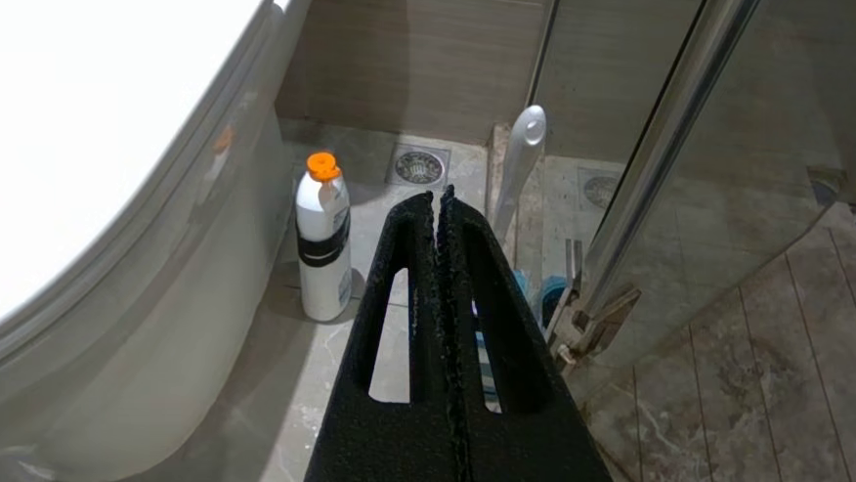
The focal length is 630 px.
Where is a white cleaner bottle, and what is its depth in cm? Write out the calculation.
Pixel: (321, 239)
Edge pixels: (296, 238), (349, 236)
Apparent span = √((349 − 296)² + (238 − 236)²) = 53 px
Real span ≈ 5.8 cm
Distance = focal length × real span ÷ apparent span = 630 × 5.8 ÷ 53 = 68.9 cm
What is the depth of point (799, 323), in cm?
74.3
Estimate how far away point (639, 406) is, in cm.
67.1
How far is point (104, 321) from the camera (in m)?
0.401
